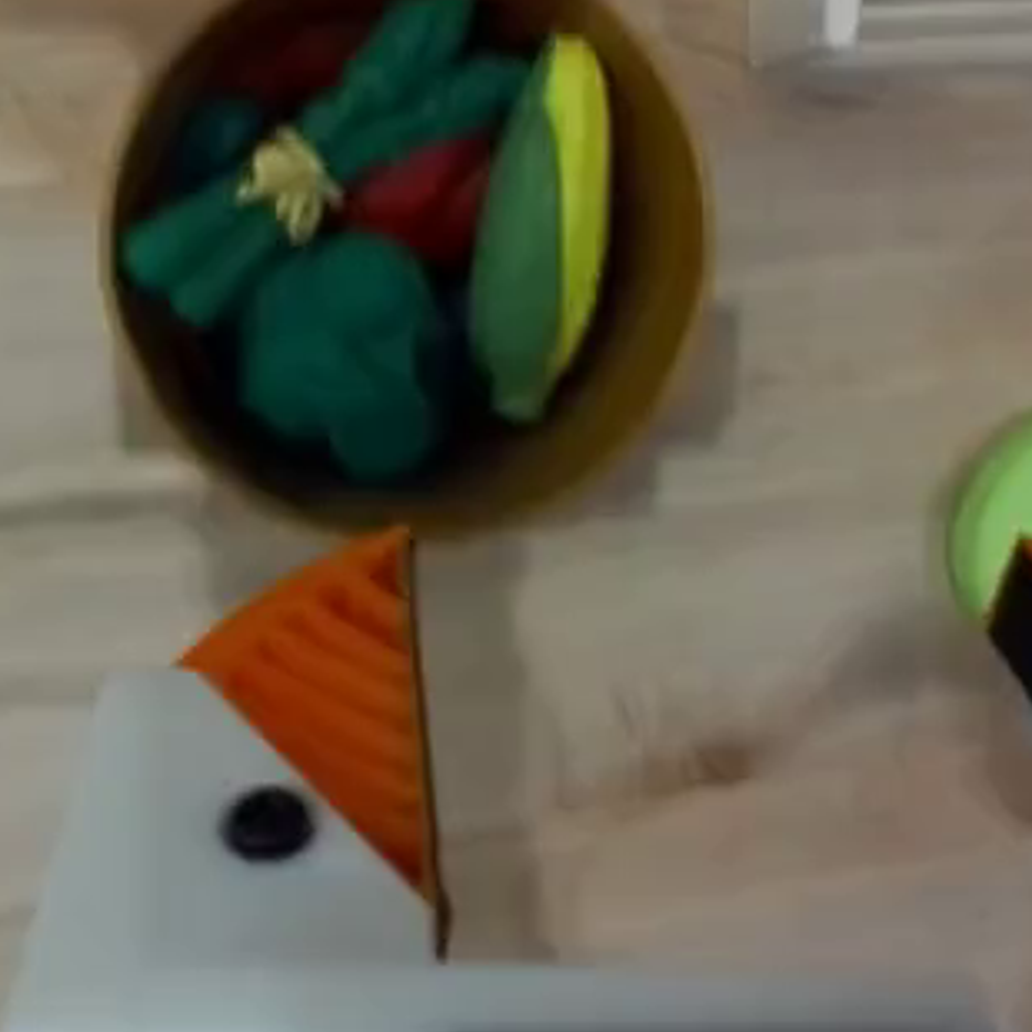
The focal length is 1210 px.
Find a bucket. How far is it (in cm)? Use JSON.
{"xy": [507, 471], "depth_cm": 31.9}
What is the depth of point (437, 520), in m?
0.299
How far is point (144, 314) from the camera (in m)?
0.277
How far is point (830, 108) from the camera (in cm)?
37.7
